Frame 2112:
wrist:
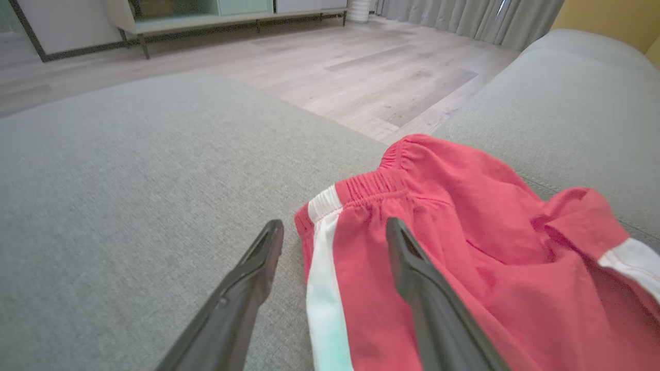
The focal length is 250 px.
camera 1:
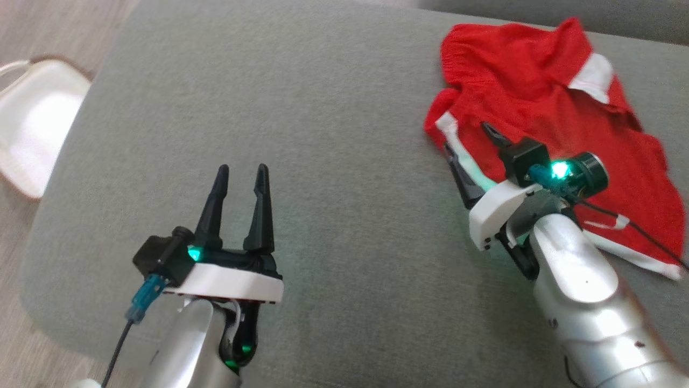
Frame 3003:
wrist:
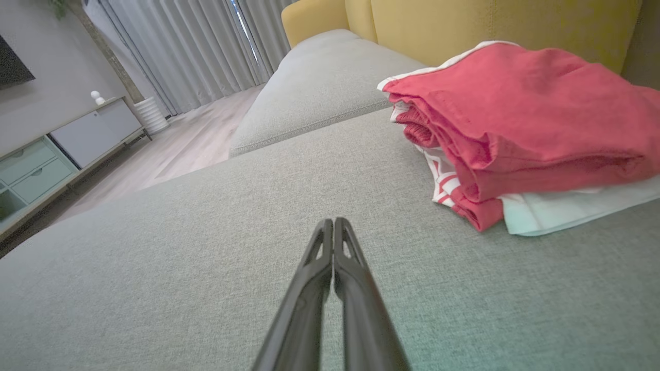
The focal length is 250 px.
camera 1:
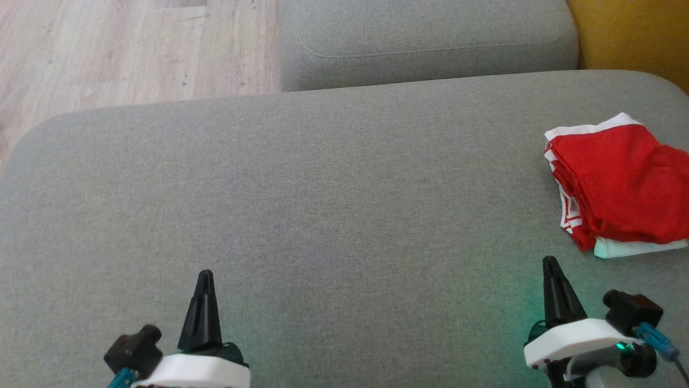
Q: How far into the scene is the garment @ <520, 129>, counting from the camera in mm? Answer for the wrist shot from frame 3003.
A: Approx. 148 mm.
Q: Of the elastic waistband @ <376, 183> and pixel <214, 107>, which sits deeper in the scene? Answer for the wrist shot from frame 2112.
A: Pixel <214, 107>.
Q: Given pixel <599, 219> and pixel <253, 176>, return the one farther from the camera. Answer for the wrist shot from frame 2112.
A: Pixel <253, 176>.
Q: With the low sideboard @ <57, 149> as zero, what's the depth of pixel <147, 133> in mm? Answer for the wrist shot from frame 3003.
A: Approx. 908 mm.
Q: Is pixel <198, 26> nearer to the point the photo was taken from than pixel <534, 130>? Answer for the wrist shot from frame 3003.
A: No.
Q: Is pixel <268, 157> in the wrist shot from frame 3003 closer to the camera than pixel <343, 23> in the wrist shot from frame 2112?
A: Yes.
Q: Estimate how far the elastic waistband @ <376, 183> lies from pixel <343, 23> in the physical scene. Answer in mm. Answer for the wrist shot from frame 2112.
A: Approx. 3017 mm.
